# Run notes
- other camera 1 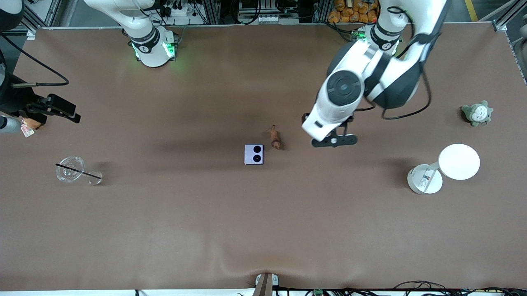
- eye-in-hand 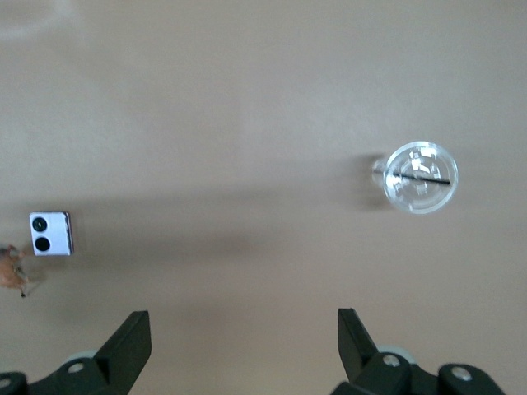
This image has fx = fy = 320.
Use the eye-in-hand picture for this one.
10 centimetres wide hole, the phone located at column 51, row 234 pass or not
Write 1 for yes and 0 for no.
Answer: 1
